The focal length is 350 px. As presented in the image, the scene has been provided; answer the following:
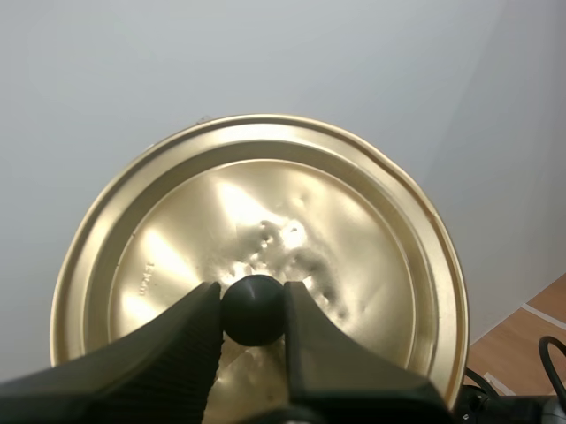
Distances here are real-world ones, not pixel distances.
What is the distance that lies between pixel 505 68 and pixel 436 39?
139mm

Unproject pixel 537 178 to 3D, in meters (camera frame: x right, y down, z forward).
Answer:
(0.441, -0.057, 0.606)

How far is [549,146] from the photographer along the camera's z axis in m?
0.595

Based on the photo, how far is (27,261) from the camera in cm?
36.8

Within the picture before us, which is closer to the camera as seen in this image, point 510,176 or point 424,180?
point 424,180

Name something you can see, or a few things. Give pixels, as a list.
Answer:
- round gold metal lid (178, 230)

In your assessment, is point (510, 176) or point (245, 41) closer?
point (245, 41)

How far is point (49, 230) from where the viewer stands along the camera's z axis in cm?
36.7

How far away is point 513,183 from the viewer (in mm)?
590

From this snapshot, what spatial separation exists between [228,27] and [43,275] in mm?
343

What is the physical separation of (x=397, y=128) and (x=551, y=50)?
0.996 ft

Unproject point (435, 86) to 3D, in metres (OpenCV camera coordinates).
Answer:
(0.210, -0.180, 0.491)

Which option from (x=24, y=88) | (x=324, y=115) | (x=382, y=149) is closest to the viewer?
(x=24, y=88)

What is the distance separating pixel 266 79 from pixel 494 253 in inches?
19.94

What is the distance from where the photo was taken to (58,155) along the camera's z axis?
35.3 centimetres

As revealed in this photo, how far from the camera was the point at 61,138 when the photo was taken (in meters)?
0.350

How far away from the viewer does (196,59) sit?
0.375 metres

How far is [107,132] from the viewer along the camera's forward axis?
1.191 ft
